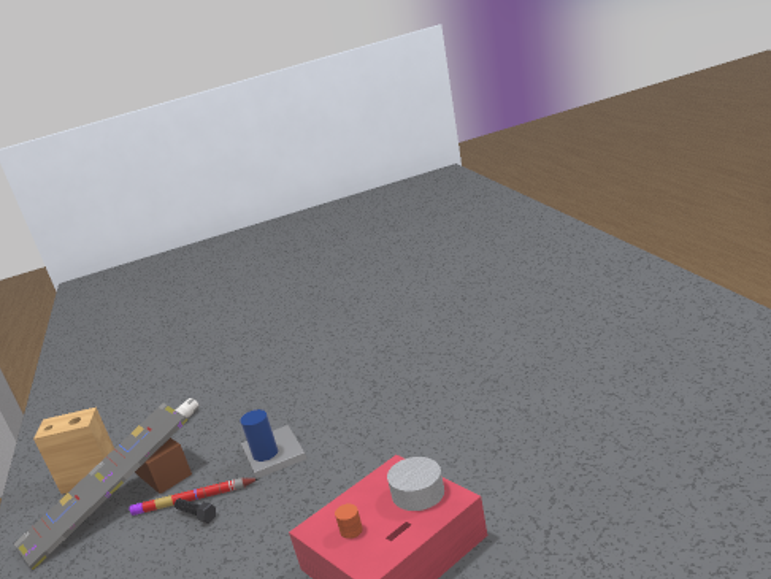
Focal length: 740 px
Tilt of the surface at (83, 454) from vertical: 0 degrees
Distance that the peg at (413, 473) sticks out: 2 cm
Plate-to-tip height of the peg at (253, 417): 5 cm
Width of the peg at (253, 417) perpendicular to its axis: 3 cm
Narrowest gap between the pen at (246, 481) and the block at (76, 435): 7 cm
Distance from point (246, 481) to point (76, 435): 20 cm
